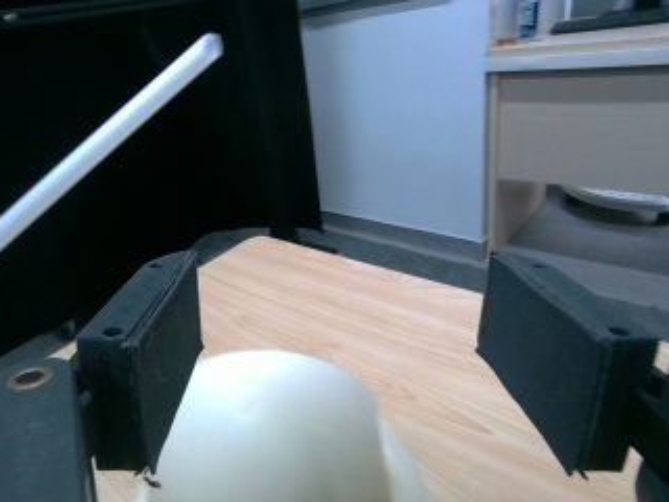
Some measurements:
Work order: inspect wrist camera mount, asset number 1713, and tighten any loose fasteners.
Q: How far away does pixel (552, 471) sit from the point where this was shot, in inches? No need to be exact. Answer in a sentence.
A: I'd estimate 14 inches.
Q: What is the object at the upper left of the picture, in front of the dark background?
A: It is a white rod extending diagonally into view.
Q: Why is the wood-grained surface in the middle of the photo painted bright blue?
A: The wood-grained surface is not bright blue; it is a light tan colour.
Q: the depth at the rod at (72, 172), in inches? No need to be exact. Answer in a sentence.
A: I'd estimate 9 inches.
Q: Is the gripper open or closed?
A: The gripper is open, with a wide gap between its two jaws.
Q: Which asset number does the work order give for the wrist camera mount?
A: Asset number 1713
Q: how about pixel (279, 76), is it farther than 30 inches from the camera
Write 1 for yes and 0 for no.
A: 1
